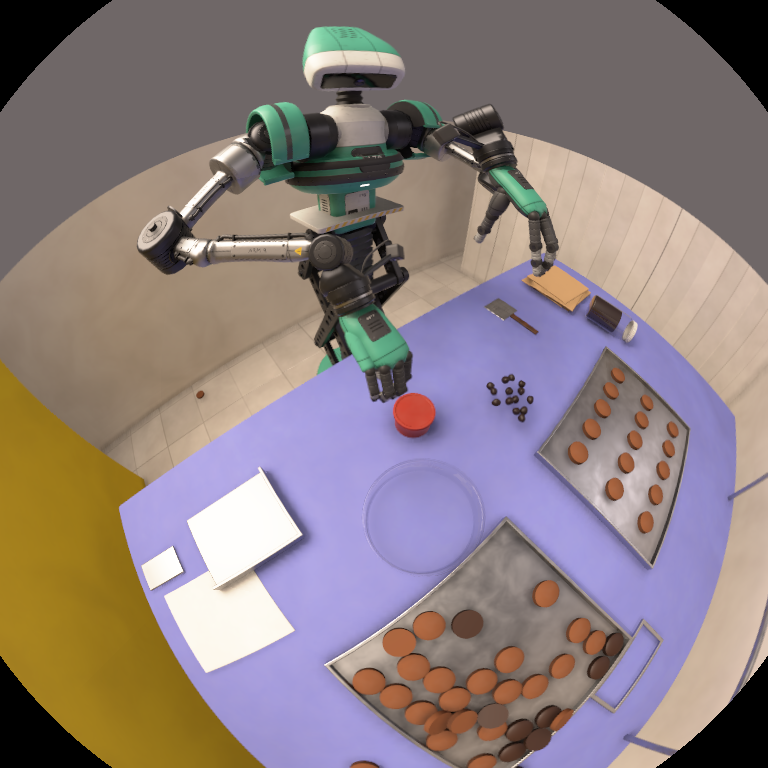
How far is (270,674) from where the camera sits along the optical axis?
309 mm

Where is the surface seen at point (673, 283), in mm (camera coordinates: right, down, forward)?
(1739, -604, 982)

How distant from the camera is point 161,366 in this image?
54.68 inches

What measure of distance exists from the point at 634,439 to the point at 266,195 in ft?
6.247

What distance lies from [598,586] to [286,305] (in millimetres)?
2081

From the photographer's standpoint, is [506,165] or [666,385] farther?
[666,385]

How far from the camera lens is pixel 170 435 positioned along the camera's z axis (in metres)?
1.408

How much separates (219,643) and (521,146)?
265.8 centimetres

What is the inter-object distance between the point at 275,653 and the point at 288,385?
4.748ft

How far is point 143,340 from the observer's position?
1.206 meters

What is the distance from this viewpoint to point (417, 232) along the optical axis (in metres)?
2.132

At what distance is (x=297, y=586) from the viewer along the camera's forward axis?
0.437 m

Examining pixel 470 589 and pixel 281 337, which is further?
pixel 281 337

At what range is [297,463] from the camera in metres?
0.598

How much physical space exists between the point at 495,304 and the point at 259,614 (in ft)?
3.700

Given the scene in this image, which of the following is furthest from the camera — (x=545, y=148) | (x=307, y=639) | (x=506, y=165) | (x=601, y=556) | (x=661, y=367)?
(x=545, y=148)

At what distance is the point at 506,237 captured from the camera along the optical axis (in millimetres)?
1861

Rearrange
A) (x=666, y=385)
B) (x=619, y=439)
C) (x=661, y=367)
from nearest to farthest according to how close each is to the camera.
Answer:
(x=619, y=439)
(x=666, y=385)
(x=661, y=367)

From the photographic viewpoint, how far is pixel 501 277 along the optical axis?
3.498ft

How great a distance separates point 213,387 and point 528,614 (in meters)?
1.935

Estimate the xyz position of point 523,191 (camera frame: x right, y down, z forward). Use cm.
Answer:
(19.4, -26.8, 29.7)

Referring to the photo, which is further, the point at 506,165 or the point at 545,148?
the point at 545,148

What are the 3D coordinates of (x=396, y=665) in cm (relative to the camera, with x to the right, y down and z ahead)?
(2.3, 51.8, 33.8)
